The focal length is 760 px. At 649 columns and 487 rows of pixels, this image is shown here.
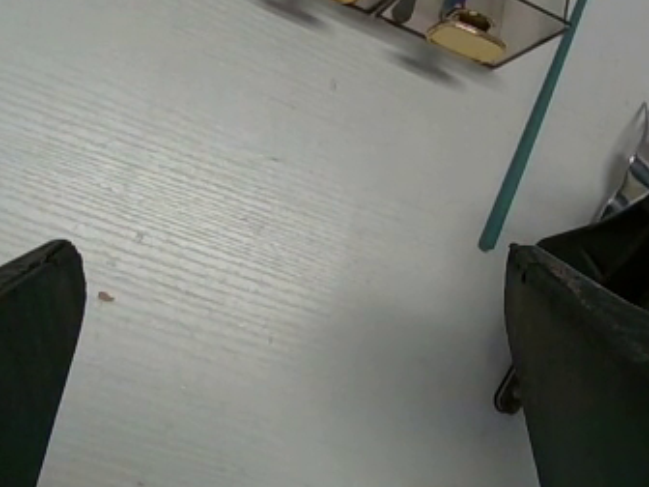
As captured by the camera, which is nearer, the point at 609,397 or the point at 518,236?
the point at 609,397

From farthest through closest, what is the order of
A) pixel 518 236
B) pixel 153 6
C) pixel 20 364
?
pixel 518 236, pixel 153 6, pixel 20 364

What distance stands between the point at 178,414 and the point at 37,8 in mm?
191

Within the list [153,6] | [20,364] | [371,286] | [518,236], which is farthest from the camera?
[518,236]

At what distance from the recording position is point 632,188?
1.455 ft

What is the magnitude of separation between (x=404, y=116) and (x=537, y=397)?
28.3 centimetres

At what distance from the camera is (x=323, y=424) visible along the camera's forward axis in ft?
1.18

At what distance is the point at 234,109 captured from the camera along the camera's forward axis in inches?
14.21

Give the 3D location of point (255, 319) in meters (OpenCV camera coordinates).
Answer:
(-0.032, 0.035, 0.354)

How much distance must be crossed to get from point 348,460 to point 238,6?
0.736 feet

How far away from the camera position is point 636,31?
469mm

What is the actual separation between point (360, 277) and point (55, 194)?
5.82 inches

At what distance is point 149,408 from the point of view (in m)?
0.33

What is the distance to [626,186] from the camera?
0.44 m

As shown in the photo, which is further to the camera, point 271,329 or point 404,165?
point 404,165

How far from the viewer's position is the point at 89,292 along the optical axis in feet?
1.07

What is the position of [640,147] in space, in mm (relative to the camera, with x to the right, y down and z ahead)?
(188, -57, 449)

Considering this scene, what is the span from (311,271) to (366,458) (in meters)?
0.09

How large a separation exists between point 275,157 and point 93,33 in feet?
0.33

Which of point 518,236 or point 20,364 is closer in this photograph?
point 20,364

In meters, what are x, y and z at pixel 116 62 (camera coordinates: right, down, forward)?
(-0.096, -0.083, 0.342)

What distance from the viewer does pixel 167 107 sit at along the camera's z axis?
34.9 cm

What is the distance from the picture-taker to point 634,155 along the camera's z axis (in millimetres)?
444
